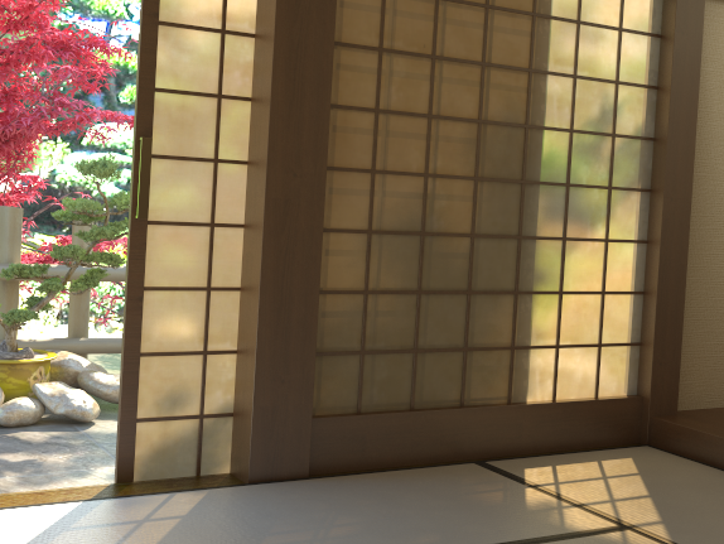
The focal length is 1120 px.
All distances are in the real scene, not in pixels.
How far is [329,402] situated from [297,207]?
83 cm

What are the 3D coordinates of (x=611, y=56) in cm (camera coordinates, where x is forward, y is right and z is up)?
(514, 117, 101)

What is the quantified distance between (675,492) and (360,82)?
6.87 ft

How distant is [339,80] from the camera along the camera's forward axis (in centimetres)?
450

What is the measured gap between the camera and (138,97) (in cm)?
423

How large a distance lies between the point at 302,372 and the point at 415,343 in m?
0.58

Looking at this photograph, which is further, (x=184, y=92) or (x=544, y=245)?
(x=544, y=245)

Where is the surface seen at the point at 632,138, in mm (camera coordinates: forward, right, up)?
(5236, 1291, 638)

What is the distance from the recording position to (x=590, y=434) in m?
5.23

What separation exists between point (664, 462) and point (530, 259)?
3.59 feet

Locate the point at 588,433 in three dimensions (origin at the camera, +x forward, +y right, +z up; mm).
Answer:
(5222, 1063, -760)

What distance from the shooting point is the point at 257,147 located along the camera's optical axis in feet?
14.3

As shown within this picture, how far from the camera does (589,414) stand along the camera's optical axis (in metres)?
5.21

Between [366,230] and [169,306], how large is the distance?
84 cm

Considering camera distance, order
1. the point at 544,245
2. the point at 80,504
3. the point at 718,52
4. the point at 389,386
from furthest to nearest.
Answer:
the point at 718,52
the point at 544,245
the point at 389,386
the point at 80,504

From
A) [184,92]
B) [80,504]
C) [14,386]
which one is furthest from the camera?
[14,386]

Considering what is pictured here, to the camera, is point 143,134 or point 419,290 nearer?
point 143,134

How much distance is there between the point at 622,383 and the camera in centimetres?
535

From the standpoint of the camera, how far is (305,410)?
14.7ft

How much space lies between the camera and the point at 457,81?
187 inches

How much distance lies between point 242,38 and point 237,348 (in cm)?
122

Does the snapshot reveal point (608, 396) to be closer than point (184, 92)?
No

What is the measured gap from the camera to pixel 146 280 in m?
4.33
